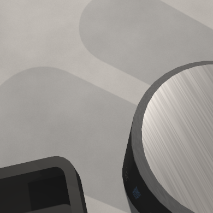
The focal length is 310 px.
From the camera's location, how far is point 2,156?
0.240 meters

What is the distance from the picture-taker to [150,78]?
0.859ft

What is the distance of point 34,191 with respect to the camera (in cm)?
22.8

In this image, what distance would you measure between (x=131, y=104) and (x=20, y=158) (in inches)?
3.86

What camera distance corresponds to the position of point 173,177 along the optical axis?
0.412 feet

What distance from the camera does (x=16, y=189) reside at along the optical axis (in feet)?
0.748

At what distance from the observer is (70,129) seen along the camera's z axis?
0.247 metres

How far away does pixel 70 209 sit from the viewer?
223 millimetres

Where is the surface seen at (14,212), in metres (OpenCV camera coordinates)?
(-0.067, 0.077, 0.222)

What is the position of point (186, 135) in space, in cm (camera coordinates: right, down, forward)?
(3.3, 1.2, 13.1)

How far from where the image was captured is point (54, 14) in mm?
286

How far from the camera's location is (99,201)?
228 mm

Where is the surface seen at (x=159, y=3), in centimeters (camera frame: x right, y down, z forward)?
(4.8, -9.3, 28.8)
